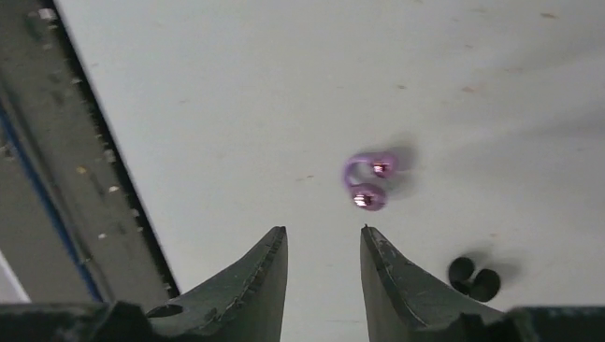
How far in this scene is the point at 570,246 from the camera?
0.185 meters

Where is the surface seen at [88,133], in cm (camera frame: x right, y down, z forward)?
(-11.9, -2.1, 23.2)

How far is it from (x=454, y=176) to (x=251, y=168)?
0.103 meters

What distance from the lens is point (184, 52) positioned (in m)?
0.200

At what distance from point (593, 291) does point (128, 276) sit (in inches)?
10.70

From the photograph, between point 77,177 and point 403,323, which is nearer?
point 403,323

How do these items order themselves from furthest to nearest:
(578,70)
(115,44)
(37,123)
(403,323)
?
(37,123), (115,44), (578,70), (403,323)

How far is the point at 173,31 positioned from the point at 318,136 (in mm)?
85

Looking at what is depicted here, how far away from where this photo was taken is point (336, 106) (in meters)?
0.190

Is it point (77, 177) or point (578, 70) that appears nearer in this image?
point (578, 70)

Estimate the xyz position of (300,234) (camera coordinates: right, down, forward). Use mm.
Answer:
(-1, 35, 223)

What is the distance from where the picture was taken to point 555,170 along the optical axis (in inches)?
6.87

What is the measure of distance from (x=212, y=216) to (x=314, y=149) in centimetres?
7.6

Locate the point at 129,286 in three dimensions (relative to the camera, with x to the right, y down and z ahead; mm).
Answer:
(-115, 77, 270)

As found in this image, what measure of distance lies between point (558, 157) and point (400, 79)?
0.257ft

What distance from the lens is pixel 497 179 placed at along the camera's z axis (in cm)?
18.3

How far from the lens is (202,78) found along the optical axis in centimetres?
20.3

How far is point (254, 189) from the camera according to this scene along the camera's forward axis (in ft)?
0.720

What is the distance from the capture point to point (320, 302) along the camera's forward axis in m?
0.238

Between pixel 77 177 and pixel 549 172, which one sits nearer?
pixel 549 172

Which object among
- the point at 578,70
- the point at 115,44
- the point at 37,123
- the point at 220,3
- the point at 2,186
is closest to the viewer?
the point at 578,70

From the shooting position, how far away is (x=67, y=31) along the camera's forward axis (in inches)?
8.35
